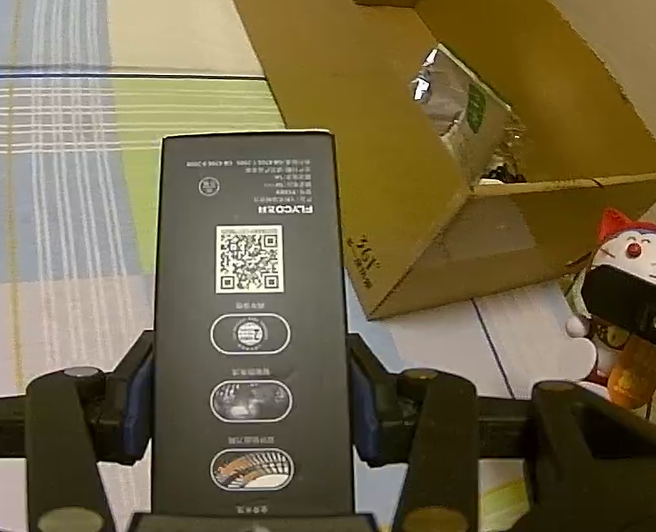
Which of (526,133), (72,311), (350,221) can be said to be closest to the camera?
(72,311)

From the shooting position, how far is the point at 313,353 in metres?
0.133

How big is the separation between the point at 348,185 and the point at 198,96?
0.483 feet

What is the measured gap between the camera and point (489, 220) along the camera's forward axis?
12.83 inches

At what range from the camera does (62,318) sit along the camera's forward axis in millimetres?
322

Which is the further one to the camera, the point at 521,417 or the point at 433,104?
the point at 433,104

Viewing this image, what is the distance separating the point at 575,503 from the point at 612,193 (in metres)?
0.344

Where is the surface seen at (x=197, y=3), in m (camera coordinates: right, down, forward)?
(-0.113, -0.232, 0.510)

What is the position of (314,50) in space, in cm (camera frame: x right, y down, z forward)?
(-0.8, -14.5, 40.5)

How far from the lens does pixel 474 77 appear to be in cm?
49.1

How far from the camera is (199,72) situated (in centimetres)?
46.6

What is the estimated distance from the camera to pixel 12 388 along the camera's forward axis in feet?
0.952

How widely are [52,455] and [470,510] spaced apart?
0.053 m

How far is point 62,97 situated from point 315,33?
0.185 meters

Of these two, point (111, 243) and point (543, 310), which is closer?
point (111, 243)

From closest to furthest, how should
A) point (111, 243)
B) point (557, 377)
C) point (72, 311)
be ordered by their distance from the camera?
point (72, 311) < point (111, 243) < point (557, 377)

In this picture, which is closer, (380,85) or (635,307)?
(635,307)

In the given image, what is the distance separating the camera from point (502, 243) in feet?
1.187

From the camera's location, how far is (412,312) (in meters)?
0.413

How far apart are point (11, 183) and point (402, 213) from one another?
0.240 meters

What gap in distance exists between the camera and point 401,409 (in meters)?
0.112

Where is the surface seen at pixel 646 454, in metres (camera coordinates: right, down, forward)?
(0.047, 0.028, 0.080)

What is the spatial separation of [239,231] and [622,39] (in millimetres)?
954
